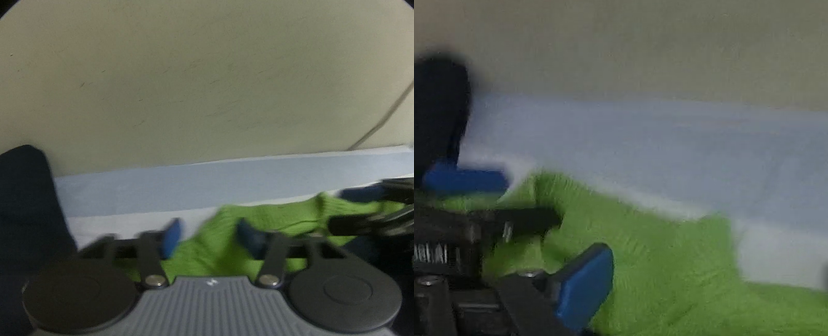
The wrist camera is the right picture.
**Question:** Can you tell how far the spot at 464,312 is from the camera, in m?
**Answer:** Depth: 0.086 m.

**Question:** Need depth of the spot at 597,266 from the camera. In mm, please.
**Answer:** Its depth is about 118 mm.

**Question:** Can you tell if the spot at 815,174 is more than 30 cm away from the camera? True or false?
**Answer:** false

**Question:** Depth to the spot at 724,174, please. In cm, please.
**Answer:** Its depth is about 21.9 cm.

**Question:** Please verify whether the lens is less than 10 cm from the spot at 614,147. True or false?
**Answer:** false

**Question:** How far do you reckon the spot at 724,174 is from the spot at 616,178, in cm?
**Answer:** About 6.7 cm apart.

